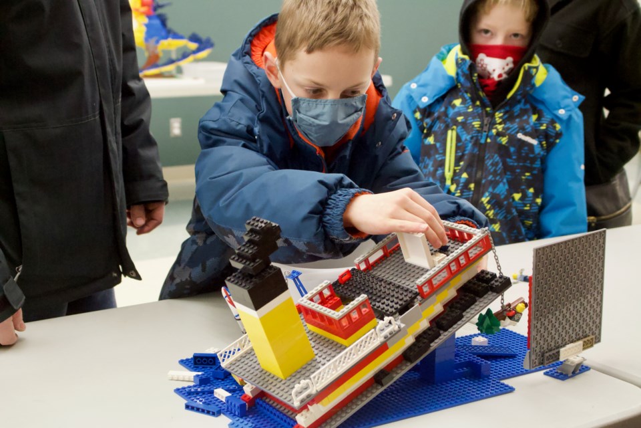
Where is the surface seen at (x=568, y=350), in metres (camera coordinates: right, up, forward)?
(0.35, -0.19, 0.94)

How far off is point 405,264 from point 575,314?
0.26 m

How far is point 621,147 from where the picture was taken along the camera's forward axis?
204 centimetres

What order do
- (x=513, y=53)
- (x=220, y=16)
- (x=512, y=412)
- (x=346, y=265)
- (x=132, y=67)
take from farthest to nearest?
(x=220, y=16) > (x=513, y=53) > (x=132, y=67) > (x=346, y=265) > (x=512, y=412)

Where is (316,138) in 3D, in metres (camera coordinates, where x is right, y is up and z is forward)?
(-0.01, 0.13, 1.13)

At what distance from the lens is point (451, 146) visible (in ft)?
5.93

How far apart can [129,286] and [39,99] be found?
193cm

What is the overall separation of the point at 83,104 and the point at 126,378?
521mm

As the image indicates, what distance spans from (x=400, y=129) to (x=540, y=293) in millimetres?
461

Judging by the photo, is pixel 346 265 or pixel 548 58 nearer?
pixel 346 265

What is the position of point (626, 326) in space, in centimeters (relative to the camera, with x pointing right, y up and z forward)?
(51, -19, 111)

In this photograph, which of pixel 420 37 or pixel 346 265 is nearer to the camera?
pixel 346 265

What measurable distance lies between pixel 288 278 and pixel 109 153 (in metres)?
0.47

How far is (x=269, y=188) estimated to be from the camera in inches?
38.8

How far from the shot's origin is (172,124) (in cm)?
431

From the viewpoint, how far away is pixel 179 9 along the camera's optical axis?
409 centimetres

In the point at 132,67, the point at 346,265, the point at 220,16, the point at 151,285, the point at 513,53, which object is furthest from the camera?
the point at 220,16

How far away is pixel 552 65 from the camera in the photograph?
2.05m

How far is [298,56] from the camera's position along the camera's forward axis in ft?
3.56

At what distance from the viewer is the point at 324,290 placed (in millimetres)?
896

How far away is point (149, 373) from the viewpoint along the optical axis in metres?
0.95

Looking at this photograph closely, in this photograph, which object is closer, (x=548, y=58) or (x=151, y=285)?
(x=548, y=58)

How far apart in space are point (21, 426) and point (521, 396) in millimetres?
647
